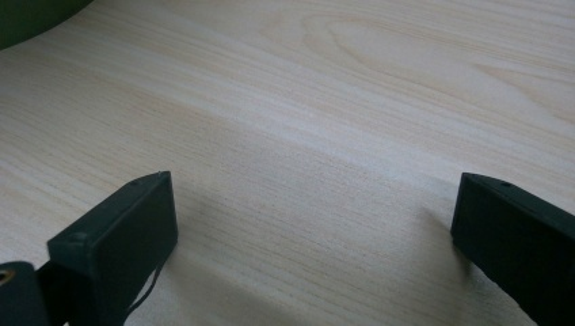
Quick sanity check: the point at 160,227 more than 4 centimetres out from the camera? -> yep
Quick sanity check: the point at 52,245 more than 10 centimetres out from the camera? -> nope
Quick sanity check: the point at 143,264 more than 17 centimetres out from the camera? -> nope
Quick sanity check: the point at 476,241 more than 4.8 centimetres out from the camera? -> yep
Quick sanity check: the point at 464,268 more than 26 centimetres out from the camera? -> nope
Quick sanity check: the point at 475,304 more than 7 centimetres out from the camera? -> yep
